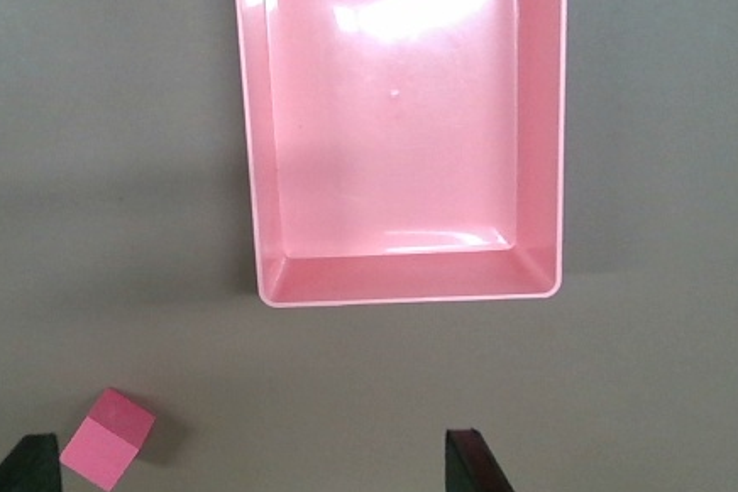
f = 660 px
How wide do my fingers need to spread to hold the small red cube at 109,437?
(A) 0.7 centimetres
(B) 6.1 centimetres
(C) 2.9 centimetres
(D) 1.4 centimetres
(B) 6.1 centimetres
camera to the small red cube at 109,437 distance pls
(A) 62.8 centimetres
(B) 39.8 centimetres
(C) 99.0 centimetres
(A) 62.8 centimetres
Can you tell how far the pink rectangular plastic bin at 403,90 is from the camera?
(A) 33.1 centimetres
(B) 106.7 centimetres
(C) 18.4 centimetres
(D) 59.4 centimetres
(D) 59.4 centimetres
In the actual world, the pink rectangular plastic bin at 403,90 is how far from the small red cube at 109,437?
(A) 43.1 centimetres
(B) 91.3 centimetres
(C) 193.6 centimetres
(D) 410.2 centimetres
(A) 43.1 centimetres
